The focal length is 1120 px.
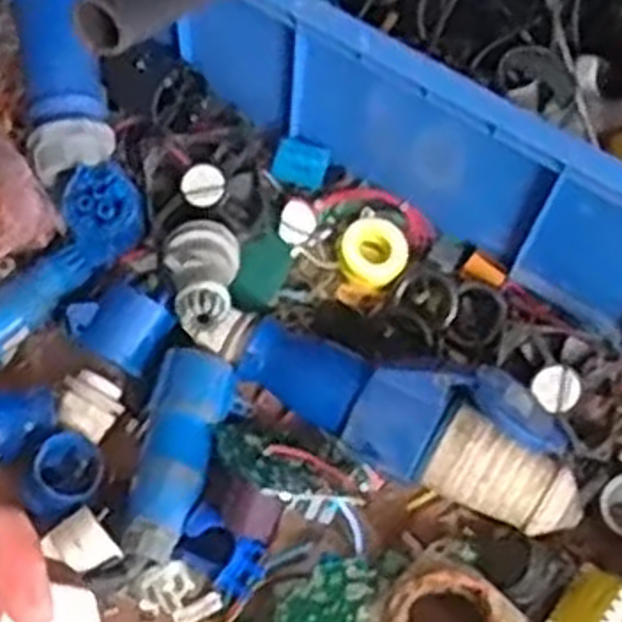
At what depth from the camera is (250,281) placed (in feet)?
2.574

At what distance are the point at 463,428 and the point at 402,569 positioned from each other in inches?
3.96

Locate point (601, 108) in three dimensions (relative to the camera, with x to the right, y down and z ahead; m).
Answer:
(0.202, -0.140, 0.808)

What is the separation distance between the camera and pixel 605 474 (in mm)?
759

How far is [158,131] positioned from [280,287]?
0.138 meters

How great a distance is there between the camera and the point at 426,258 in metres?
0.792

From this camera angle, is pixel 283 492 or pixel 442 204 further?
pixel 442 204

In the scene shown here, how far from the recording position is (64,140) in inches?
30.26

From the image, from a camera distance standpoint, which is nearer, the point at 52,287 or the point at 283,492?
the point at 283,492

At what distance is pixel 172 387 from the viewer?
734mm

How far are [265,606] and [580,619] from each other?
198 millimetres

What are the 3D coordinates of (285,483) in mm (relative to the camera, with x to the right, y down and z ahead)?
(-16, 106, 682)

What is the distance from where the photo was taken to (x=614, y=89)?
2.671 feet

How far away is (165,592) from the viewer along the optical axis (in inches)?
27.74

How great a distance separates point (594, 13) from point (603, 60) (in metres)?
0.046

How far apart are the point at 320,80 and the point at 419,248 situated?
13.7cm

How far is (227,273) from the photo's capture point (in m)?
0.765

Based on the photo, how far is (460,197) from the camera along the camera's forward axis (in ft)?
2.640

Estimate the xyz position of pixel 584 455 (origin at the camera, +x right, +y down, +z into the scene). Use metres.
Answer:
(0.180, 0.095, 0.747)

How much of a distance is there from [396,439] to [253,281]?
159mm

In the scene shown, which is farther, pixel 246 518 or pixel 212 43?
pixel 212 43
